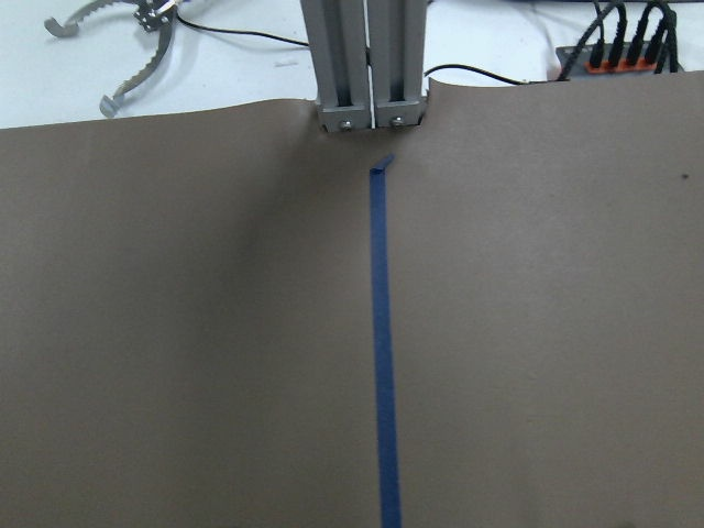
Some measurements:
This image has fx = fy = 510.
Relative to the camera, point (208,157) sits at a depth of 344 mm.
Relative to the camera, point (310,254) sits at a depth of 311 mm.
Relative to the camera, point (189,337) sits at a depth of 298 mm.
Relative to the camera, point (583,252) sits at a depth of 297 mm.
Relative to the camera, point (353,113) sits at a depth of 319 mm.
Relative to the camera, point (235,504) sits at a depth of 261 mm.
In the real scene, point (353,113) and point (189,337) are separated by 169 mm, point to point.
